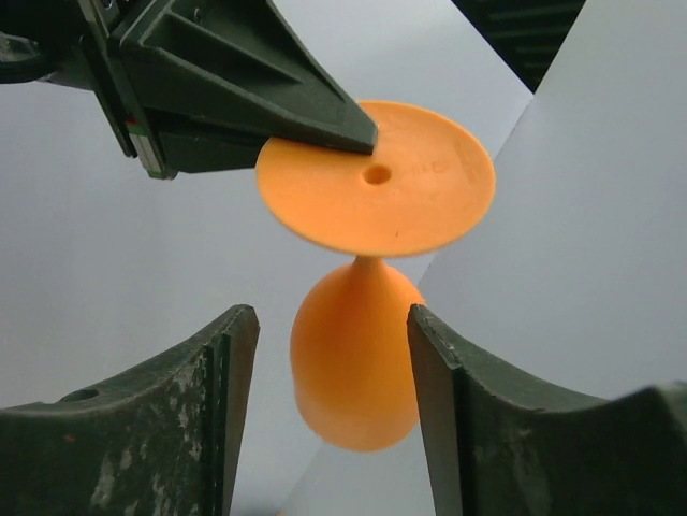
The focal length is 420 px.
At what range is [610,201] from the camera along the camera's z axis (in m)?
0.562

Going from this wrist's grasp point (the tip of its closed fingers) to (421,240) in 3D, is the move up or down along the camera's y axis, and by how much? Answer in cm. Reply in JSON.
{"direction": "up", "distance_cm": 2.5}

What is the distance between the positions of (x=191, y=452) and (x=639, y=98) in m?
0.718

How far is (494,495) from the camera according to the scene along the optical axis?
2.68 inches

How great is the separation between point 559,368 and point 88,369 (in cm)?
62.4

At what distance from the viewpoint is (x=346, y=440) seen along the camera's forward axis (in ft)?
0.650

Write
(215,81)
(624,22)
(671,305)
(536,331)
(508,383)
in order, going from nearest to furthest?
(508,383) < (215,81) < (671,305) < (536,331) < (624,22)

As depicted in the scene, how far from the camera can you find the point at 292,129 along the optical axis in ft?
0.446

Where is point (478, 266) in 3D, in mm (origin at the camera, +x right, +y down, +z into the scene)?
(218, 8, 698)

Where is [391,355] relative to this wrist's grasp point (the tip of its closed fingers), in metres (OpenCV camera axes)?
(0.024, 0.019, 0.025)

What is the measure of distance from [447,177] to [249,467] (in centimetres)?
77.4

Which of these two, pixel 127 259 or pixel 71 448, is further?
pixel 127 259

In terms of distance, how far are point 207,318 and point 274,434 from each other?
27.8 cm

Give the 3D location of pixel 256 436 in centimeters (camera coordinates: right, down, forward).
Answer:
(-16.0, 31.0, 73.9)

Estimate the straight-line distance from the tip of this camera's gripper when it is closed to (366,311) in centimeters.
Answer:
2.4

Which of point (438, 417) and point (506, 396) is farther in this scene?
point (438, 417)

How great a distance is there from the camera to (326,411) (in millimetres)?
191

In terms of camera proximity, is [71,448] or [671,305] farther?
[671,305]

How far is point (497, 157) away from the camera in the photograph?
755mm

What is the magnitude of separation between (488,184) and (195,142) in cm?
10.1

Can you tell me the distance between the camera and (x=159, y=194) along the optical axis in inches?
20.70

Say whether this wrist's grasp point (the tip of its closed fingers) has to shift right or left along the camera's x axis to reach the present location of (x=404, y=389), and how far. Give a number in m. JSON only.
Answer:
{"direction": "right", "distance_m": 0.031}

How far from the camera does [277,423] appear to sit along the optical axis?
0.751 metres

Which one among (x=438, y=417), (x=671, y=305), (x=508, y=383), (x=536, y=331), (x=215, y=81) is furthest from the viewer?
(x=536, y=331)

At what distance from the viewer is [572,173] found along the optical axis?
62.4cm

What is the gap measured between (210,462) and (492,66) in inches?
29.38

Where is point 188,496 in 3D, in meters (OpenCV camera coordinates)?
(-0.033, 0.048, 0.086)
